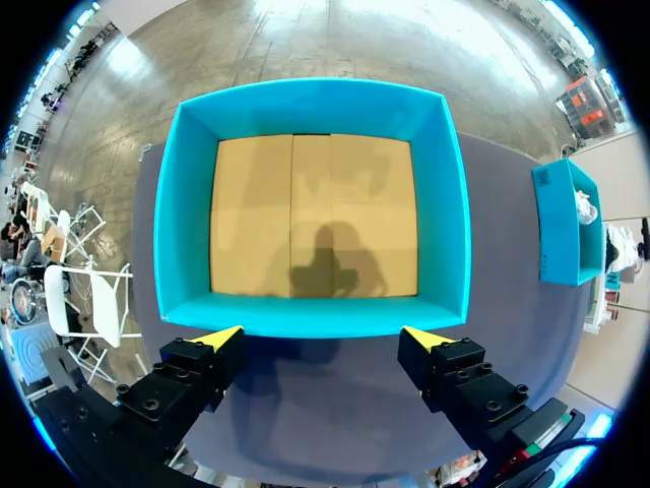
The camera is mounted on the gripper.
### How far would I have to move to get from pixel (x=175, y=273) to pixel (x=297, y=95) in a straight line?
(A) 10 cm
(B) 48 cm
(C) 17 cm
(D) 29 cm
(D) 29 cm

### How far is pixel (x=413, y=269) away from pixel (x=458, y=194)?
(A) 10 cm
(B) 16 cm
(B) 16 cm

### quick q: pixel (x=389, y=336) farther from cam than pixel (x=458, y=194)?
(A) Yes
(B) No
(A) Yes

### Give the depth of pixel (x=175, y=273) relative to the camera.
(A) 67 cm
(B) 40 cm
(C) 23 cm
(C) 23 cm

